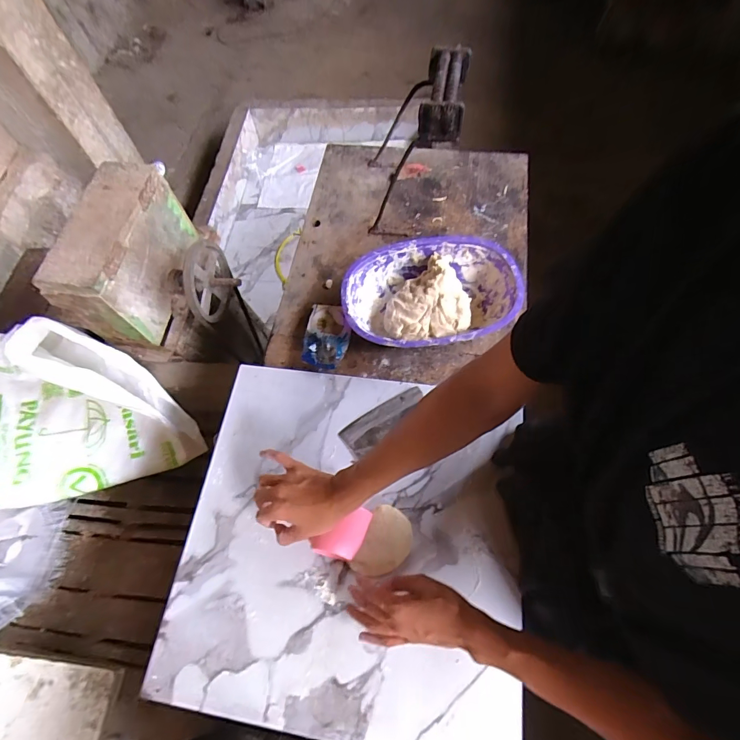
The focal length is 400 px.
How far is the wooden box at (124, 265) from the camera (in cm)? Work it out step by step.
Edge pixels: (166, 180), (82, 326)
Actual size ≈ 38.9 cm
Size in the image = √((166 - 82)² + (326 - 180)²) = 168 px
Depth = focal length · actual size / size in the image = 400 · 38.9 / 168 = 92.6 cm
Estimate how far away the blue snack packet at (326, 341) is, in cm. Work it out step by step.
Edge pixels: (325, 304), (325, 371)
Actual size ≈ 12.2 cm
Size in the image = 371 - 304 = 67 px
Depth = focal length · actual size / size in the image = 400 · 12.2 / 67 = 72.8 cm
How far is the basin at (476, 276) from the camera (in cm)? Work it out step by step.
Edge pixels: (340, 301), (525, 283)
Actual size ≈ 34.2 cm
Size in the image = √((525 - 340)² + (301 - 283)²) = 186 px
Depth = focal length · actual size / size in the image = 400 · 34.2 / 186 = 73.5 cm
